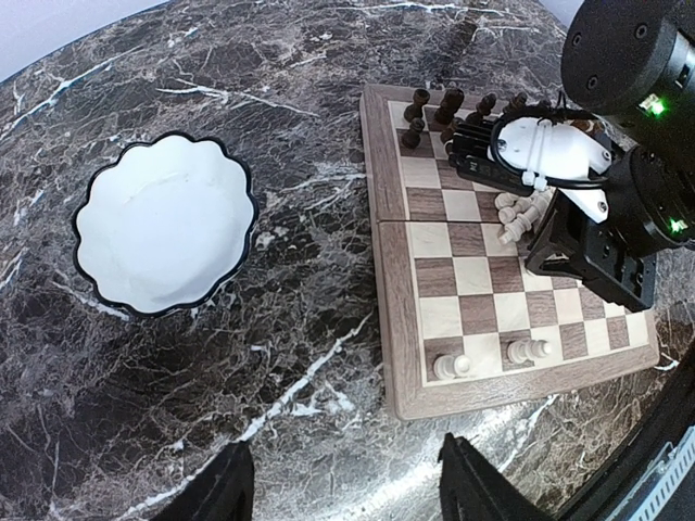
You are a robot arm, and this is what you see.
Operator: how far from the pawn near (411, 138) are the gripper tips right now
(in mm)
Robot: 260 mm from the fingertips.
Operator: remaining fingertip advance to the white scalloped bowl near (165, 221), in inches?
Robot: Looks like 7.7 in.
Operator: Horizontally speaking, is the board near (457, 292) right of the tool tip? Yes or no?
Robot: yes
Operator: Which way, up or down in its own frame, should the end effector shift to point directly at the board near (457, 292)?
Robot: The gripper should go down.
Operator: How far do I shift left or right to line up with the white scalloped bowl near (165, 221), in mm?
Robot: My estimate is 139 mm to the left.
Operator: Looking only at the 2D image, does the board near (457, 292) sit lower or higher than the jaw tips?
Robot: In the 2D image, the board near (457, 292) appears higher than the jaw tips.
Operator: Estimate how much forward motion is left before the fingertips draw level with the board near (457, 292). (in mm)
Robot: Around 170 mm to go.
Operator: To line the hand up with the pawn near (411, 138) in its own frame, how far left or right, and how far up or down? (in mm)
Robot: Shift 56 mm to the right and 61 mm up.
